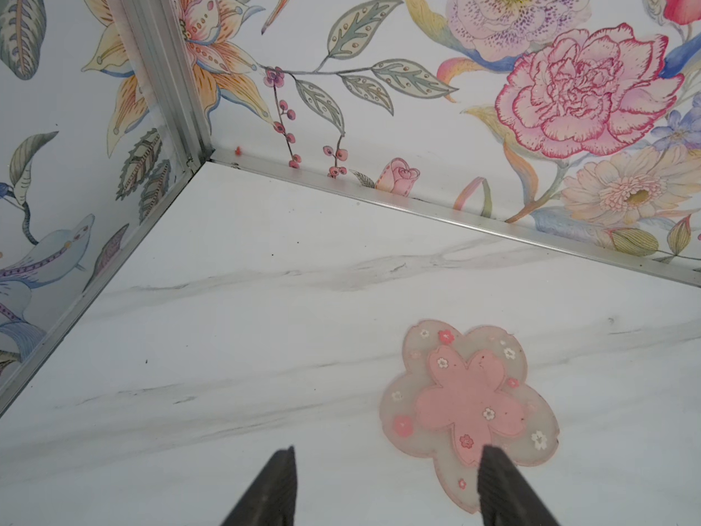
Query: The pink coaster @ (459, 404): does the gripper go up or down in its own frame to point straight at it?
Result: down
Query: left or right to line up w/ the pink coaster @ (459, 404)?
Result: right
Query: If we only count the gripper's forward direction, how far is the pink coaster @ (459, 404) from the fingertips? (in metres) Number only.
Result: 0.177
